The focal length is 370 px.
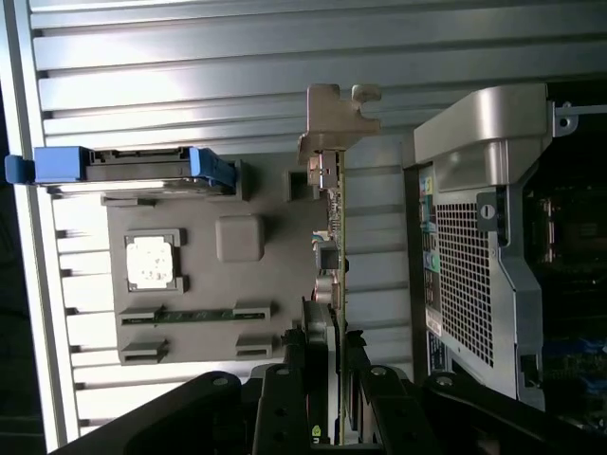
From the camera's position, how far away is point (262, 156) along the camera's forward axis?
1.220 ft

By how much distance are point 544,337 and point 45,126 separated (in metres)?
0.548

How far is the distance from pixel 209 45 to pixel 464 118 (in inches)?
10.44

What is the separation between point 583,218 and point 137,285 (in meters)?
0.443

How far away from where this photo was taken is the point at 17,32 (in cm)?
37.2

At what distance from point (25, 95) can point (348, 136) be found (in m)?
0.394

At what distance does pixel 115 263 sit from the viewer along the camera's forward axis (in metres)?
0.372

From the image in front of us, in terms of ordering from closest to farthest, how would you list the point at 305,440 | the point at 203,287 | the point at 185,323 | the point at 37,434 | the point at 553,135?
the point at 305,440 < the point at 553,135 < the point at 185,323 < the point at 203,287 < the point at 37,434

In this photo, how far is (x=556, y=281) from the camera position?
367mm

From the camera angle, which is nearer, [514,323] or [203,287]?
[514,323]

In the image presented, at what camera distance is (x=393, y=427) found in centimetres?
7.9

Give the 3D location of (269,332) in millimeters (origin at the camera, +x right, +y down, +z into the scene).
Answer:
(-33, 102, 381)

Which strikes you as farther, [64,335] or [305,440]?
[64,335]

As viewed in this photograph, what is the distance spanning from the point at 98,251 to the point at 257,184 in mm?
178

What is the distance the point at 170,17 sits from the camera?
0.368 metres

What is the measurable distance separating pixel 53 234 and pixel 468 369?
1.353 feet

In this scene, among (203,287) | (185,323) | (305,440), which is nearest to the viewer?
(305,440)

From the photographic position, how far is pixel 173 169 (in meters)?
0.222

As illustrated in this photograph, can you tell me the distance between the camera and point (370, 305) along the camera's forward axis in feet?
1.267

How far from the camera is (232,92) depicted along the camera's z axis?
1.223ft

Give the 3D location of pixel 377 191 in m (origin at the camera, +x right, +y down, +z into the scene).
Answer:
(0.077, -0.041, 0.380)

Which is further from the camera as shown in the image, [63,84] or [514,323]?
[63,84]

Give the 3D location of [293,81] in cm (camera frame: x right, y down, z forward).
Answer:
(-0.9, -15.1, 37.3)
